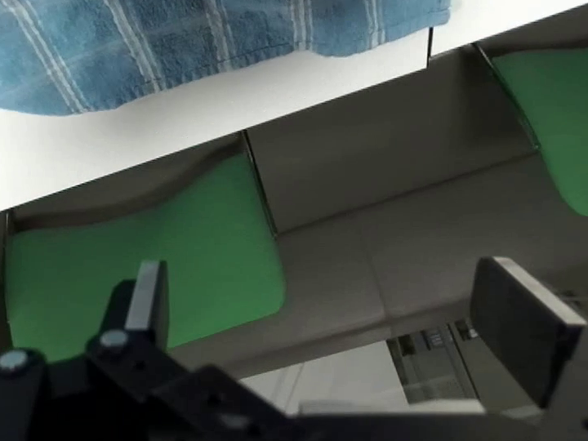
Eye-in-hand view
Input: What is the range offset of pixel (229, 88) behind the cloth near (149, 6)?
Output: 3.7 inches.
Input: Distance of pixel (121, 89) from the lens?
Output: 15.6 inches.
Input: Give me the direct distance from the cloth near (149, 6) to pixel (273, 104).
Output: 5.9 inches.
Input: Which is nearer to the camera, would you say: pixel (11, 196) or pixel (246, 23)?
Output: Pixel (246, 23).
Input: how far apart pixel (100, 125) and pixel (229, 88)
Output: 4.3 inches.
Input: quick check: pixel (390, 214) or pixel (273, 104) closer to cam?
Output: Pixel (273, 104).
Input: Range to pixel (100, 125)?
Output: 17.1 inches.
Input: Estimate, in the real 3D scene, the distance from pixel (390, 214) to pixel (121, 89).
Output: 43.1 inches.
